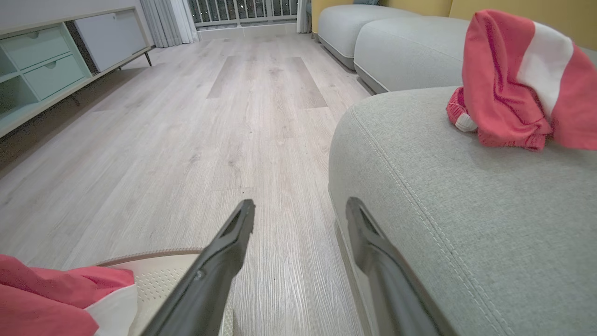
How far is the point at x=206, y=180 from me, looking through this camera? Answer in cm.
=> Looks like 87.5 cm.
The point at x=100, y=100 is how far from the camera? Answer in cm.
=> Roughly 171.0 cm.
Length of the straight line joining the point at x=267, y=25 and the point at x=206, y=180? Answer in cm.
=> Looks like 358.0 cm.
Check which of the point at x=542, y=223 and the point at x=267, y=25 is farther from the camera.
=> Looks like the point at x=267, y=25.
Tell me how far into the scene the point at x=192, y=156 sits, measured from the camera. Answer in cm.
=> Roughly 101.1 cm.
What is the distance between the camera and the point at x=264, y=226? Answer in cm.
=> That's 68.9 cm.
